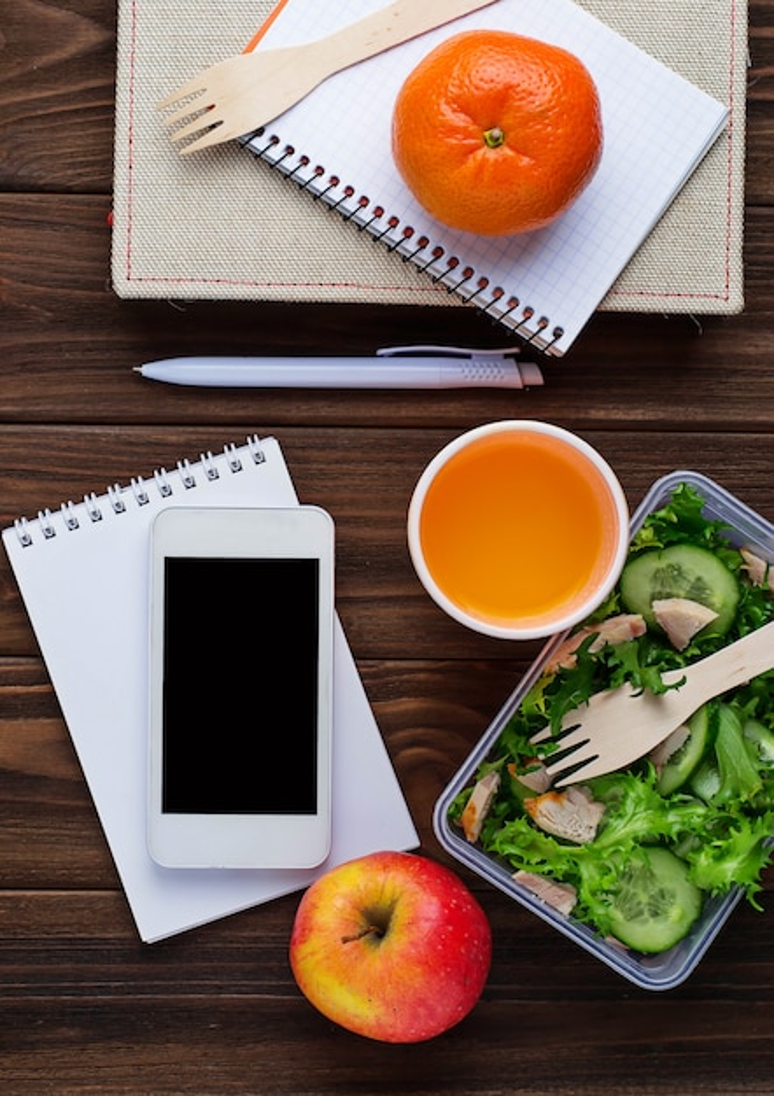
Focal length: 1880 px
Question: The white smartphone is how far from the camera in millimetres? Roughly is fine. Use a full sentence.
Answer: The distance between the camera and the white smartphone comes out to 654 millimeters.

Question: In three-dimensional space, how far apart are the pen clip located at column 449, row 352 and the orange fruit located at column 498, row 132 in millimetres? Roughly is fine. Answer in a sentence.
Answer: The pen clip located at column 449, row 352 and the orange fruit located at column 498, row 132 are 94 millimeters apart.

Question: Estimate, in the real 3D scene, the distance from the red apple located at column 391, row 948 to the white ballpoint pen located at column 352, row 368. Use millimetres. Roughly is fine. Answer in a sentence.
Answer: The distance separating the red apple located at column 391, row 948 and the white ballpoint pen located at column 352, row 368 is roughly 197 millimeters.

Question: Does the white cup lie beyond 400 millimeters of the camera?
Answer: Yep

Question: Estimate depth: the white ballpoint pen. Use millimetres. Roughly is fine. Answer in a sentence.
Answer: The white ballpoint pen appears at a camera distance of 652 millimeters.

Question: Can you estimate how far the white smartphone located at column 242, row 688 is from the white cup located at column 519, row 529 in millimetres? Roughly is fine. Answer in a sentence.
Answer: The segment joining the white cup located at column 519, row 529 and the white smartphone located at column 242, row 688 has a length of 114 millimeters.

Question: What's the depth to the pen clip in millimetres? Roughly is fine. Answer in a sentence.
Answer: The pen clip lies at roughly 655 millimeters from the camera.

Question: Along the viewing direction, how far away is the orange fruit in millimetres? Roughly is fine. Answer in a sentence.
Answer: Relative to the camera, the orange fruit sits at a depth of 586 millimeters.

